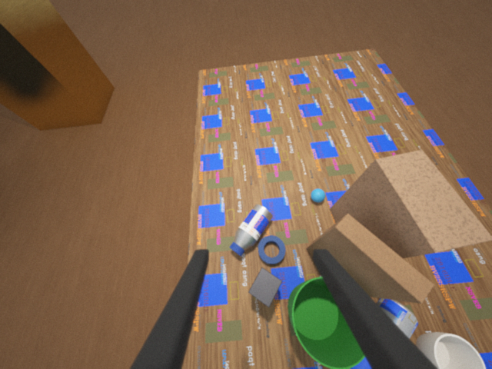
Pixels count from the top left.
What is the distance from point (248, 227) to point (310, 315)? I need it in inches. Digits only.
7.5
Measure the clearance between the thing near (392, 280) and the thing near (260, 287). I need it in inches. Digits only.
3.4
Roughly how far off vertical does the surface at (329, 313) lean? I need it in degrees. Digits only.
90
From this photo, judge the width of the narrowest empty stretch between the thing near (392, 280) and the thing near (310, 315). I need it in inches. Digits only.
0.8
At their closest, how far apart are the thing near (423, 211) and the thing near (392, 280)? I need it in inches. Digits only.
0.7
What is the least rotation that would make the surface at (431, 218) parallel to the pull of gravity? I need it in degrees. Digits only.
90
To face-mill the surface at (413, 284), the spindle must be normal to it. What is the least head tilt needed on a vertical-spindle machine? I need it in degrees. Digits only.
0
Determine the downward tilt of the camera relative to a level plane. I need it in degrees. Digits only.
62
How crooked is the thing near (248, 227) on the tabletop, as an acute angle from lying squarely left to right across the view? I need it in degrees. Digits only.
54
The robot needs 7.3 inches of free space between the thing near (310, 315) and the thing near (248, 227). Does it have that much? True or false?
False.
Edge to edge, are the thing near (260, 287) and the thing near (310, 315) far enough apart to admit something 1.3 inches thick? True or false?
False.
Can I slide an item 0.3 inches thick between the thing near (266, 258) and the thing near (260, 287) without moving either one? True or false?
True.
